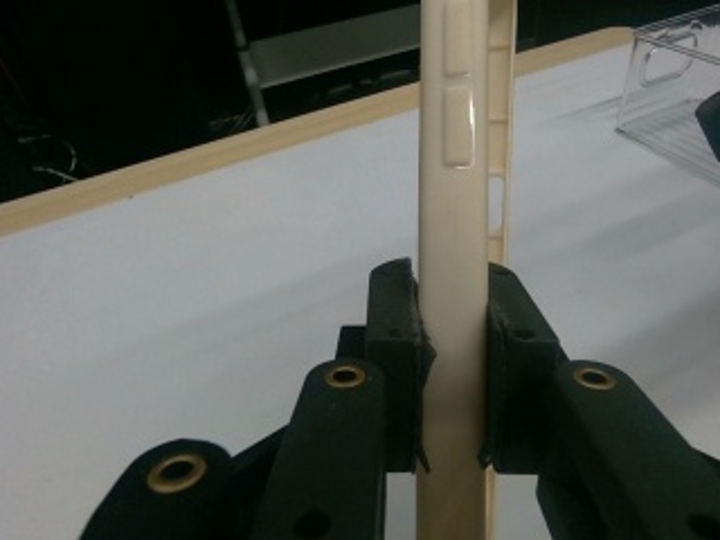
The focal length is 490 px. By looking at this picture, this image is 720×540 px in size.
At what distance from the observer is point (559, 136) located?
0.374 meters

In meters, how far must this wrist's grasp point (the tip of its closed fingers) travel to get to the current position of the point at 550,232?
0.208

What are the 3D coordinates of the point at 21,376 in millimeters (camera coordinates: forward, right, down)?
(267, -176, 56)

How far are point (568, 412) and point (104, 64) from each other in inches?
57.00

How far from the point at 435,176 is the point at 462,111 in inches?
0.46

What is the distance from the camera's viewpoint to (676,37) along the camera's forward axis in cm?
32.7

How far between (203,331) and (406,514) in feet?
0.484

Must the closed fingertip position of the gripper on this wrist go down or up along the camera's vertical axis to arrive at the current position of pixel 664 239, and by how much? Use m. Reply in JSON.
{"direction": "up", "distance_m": 0.026}

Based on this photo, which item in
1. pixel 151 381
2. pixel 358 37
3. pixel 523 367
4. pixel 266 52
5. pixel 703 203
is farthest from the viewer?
pixel 358 37

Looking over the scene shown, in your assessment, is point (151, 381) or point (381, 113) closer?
point (151, 381)

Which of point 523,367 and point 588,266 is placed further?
point 588,266

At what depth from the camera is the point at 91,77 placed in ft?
4.120

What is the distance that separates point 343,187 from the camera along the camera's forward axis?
14.12 inches

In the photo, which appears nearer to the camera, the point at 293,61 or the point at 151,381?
the point at 151,381

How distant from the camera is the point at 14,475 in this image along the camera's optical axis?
225mm

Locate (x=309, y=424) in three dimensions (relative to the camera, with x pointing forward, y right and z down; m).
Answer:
(0.064, -0.006, 0.020)

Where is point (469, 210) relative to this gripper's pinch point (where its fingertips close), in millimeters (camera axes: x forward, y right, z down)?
(-30, 1, -18)

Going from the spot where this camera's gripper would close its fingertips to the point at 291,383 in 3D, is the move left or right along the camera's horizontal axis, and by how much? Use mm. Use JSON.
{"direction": "left", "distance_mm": 51}

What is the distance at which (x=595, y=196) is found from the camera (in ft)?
1.030

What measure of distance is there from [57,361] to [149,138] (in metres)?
1.261

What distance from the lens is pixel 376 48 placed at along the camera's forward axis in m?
1.865

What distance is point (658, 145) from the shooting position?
346 mm

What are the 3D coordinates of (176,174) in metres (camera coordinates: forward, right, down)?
(0.409, -0.148, -0.078)

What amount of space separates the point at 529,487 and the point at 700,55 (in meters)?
0.285

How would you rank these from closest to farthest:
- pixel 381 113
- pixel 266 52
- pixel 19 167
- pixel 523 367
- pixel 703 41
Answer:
pixel 523 367 < pixel 703 41 < pixel 381 113 < pixel 19 167 < pixel 266 52

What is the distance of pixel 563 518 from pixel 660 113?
1.357 ft

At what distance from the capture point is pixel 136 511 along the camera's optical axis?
5.4 cm
